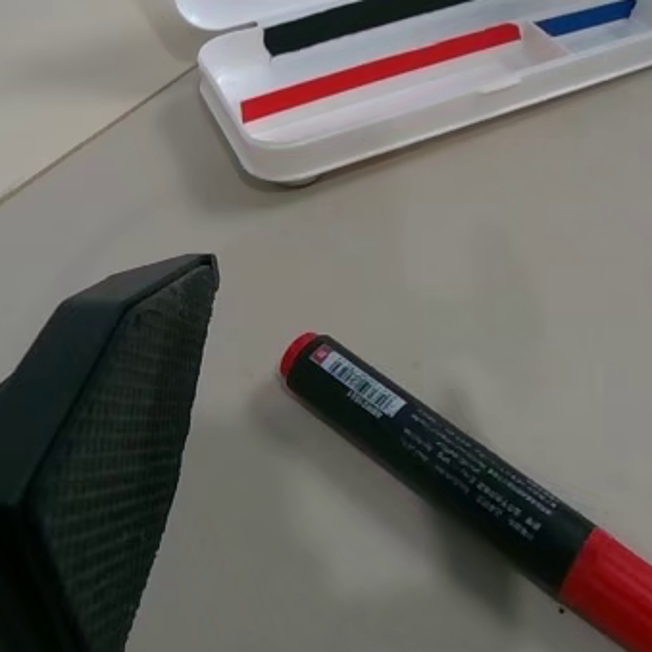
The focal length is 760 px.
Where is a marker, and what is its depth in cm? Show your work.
Pixel: (574, 560)
Opposite edges: (480, 535), (522, 475)
Apparent size = sqrt((522 - 480)**2 + (535 - 475)**2) = 73 px
Real size ~ 1.7 cm
Depth = focal length * real size / apparent size = 760 * 1.7 / 73 = 17.7 cm
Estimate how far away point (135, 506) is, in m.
0.074
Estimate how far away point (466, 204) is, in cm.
26.5
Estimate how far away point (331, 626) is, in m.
0.172
